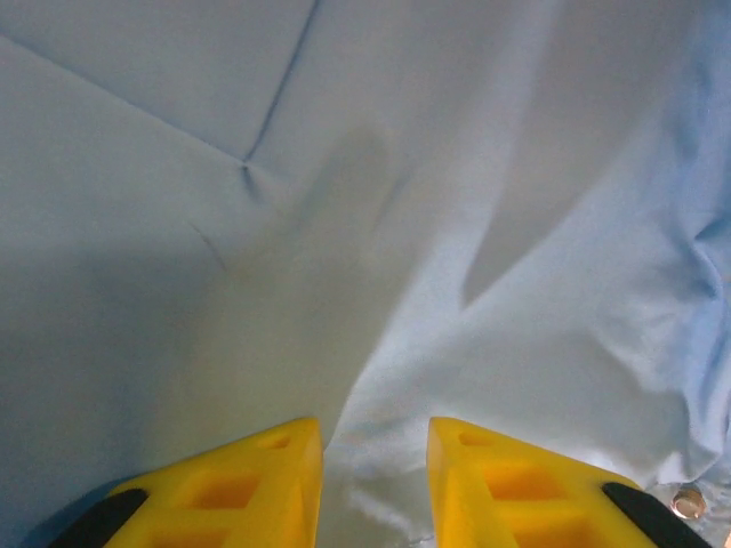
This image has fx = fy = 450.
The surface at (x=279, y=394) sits 0.08 metres from the camera.
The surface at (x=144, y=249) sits 0.07 metres from the camera.
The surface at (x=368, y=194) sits 0.08 metres from the camera.
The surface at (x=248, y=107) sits 0.07 metres from the camera.
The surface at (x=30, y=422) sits 0.06 metres from the camera.
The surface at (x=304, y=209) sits 0.08 metres from the camera.
